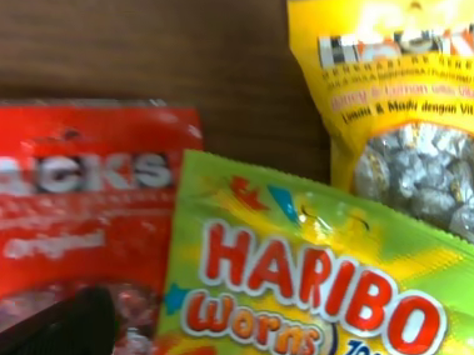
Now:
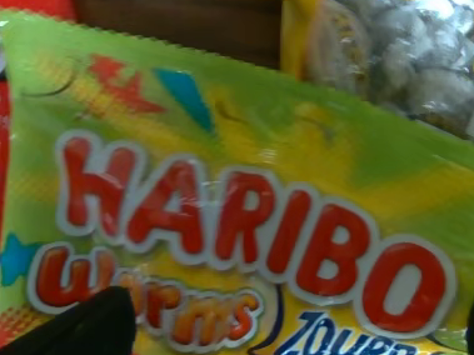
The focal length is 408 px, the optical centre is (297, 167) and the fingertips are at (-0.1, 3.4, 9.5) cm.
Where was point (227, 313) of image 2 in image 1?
[303, 339]
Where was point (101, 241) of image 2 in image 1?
[227, 289]
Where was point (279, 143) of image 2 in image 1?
[336, 231]
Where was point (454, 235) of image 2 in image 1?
[444, 291]
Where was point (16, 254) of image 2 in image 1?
[175, 295]
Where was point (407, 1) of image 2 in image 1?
[411, 149]
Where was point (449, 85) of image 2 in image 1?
[437, 198]
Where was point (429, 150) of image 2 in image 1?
[428, 238]
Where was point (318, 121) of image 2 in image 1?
[363, 220]
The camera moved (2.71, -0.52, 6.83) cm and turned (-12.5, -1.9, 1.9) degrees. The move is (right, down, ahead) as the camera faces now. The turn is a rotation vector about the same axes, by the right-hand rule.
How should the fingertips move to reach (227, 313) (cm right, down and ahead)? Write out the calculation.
In image 1: (303, 339)
Lens distortion: small
With the camera's turn undone = (303, 339) rotated by (12.5, 1.9, -1.9) degrees = (320, 241)
Shift in x = 320 - 227 = 93 px
Pixels from centre = 320 - 297 = 23 px
Depth = (focal length × move right - pixels from centre × move ahead) / shift = (408 × 2.71 - 23 × 6.83) / 93 = (1105.68 - 157.09) / 93 = 948.59 / 93 = 10.2 cm
Right of the camera = (x - centre x) × depth / focal length = (227 - 297) × 10.2 / 408 = -1.8 cm
Down from the camera = (y - centre y) × depth / focal length = (313 - 167) × 10.2 / 408 = 3.6 cm
Offset = (right, down, depth) - fingertips = (-1.8, 3.6, 10.2) - (-0.1, 3.4, 9.5) = (-1.7, 0.2, 0.7) cm
If I closed now, would that point be between the fingertips? yes
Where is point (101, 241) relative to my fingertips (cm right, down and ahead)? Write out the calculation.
In image 1: (227, 289)
Lens distortion: small
With the camera's turn undone = (227, 289) rotated by (12.5, 1.9, -1.9) degrees = (246, 198)
Shift in x = 246 - 101 = 145 px
Pixels from centre = 246 - 297 = -51 px
Depth = (focal length × move right - pixels from centre × move ahead) / shift = (408 × 2.71 - (-51) × 6.83) / 145 = (1105.68 - (-348.33)) / 145 = 1454.01 / 145 = 10.0 cm
Right of the camera = (x - centre x) × depth / focal length = (101 - 297) × 10.0 / 408 = -4.8 cm
Down from the camera = (y - centre y) × depth / focal length = (241 - 167) × 10.0 / 408 = 1.8 cm
Offset = (right, down, depth) - fingertips = (-4.8, 1.8, 10.0) - (-0.1, 3.4, 9.5) = (-4.7, -1.6, 0.5) cm
If I closed now, would that point be between the fingertips? maybe
